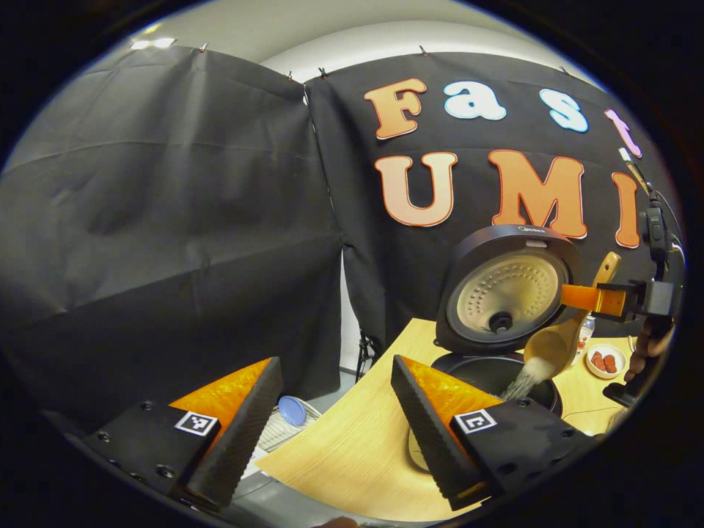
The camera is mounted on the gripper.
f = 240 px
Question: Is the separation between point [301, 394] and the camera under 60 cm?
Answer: no

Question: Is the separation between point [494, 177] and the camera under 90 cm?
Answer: yes

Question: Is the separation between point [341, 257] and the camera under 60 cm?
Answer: no

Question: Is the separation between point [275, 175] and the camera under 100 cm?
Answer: yes

